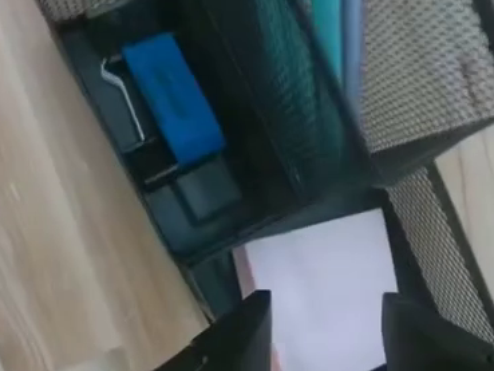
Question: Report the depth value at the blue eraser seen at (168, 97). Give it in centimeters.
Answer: About 16.7 centimeters

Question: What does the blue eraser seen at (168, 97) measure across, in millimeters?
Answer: About 21 millimeters

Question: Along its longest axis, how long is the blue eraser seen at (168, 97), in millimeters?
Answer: About 50 millimeters

